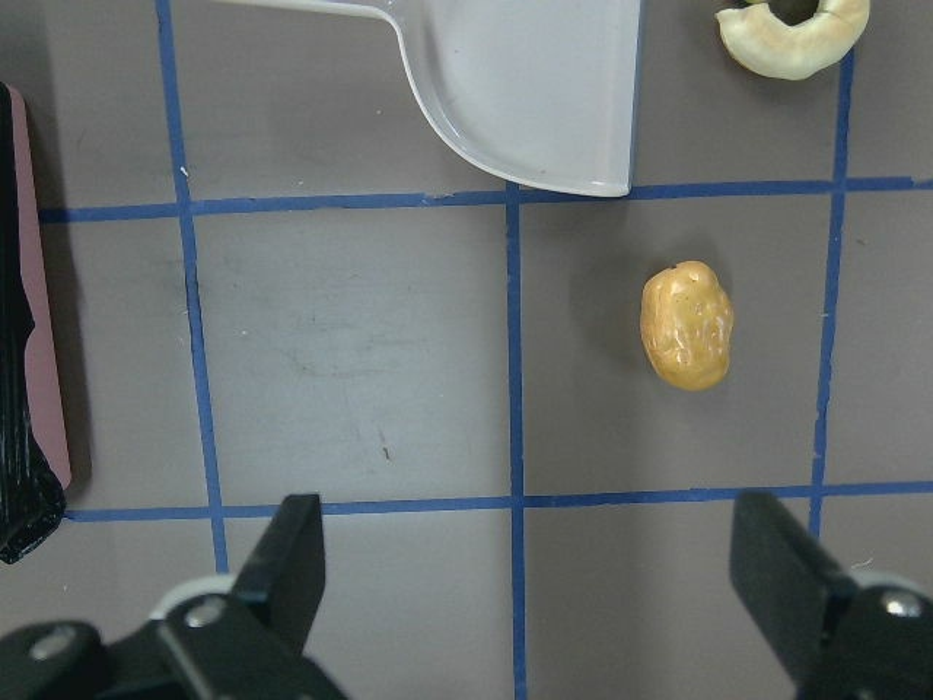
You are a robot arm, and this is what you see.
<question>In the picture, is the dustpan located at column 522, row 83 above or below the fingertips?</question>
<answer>above</answer>
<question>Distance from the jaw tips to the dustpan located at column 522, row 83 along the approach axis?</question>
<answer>14 inches</answer>
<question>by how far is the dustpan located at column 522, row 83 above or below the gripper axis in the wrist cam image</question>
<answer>up 6 inches</answer>
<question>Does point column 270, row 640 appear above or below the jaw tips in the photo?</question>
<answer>below</answer>
